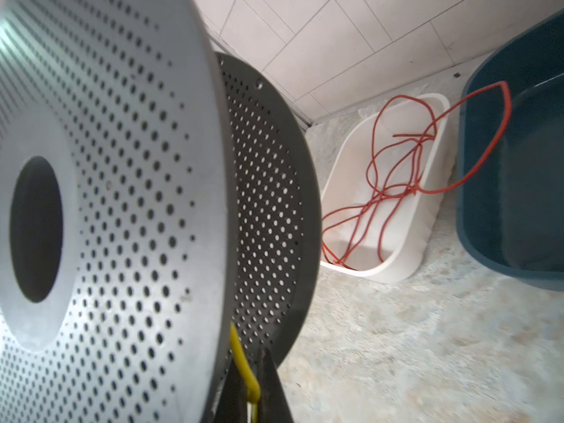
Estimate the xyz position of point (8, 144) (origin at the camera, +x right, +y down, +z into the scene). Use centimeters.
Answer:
(-11.6, -2.7, 8.9)

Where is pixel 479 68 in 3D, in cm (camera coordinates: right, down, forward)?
(21.6, -14.7, 30.5)

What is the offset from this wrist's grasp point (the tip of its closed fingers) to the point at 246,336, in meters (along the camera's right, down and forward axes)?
(-0.004, -0.002, 0.017)

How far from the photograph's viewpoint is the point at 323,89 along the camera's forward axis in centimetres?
63.8

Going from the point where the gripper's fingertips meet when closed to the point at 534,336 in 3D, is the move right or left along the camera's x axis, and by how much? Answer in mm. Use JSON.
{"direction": "right", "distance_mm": 223}

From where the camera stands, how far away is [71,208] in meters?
0.063

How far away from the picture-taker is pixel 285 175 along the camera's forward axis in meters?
0.105

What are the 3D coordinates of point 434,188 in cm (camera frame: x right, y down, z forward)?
(17.8, -2.3, 30.8)

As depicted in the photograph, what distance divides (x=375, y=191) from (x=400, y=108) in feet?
0.386

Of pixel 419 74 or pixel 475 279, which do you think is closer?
pixel 475 279

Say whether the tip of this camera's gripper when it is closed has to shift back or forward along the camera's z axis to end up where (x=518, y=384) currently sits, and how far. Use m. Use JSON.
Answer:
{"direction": "forward", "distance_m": 0.123}

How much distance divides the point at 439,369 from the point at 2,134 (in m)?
0.373

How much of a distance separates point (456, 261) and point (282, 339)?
27.1 centimetres

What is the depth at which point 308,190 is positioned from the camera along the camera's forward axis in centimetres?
9.9

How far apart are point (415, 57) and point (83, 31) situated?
1.762ft

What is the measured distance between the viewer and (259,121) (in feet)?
0.366

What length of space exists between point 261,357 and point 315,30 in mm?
569

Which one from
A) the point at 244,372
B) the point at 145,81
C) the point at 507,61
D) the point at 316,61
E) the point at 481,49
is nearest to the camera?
the point at 145,81

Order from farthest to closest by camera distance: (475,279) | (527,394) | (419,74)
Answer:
(419,74)
(475,279)
(527,394)

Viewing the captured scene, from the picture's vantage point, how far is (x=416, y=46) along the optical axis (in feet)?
1.480

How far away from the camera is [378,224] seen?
1.261ft

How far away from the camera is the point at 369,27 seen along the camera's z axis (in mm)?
457

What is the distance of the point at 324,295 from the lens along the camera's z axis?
405mm

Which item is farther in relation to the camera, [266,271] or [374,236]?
[374,236]

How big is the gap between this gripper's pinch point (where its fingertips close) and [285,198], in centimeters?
6.4

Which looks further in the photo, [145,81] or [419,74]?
[419,74]

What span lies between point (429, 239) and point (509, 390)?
0.494 ft
